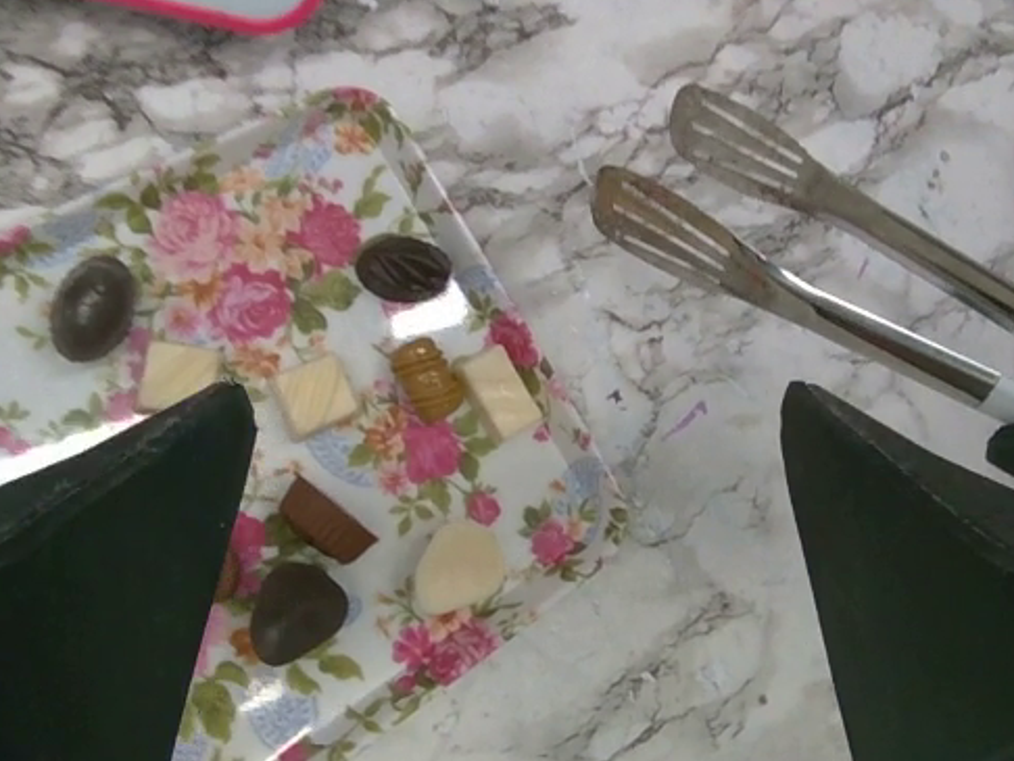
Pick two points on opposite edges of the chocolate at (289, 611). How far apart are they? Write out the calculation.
Physical span ≈ 2.8 cm
Opposite edges: (263, 582), (319, 645)
Apparent span = √((319 − 263)² + (645 − 582)²) = 84 px
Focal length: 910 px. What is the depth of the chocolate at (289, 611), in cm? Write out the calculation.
Depth = focal length × physical span / apparent span = 910 × 2.8 / 84 = 30.3 cm
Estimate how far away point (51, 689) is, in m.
0.089
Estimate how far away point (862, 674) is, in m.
0.111
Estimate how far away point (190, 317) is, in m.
0.328
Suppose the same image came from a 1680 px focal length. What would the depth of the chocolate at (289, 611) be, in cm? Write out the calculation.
Depth = focal length × physical span / apparent span = 1680 × 2.8 / 84 = 56.0 cm
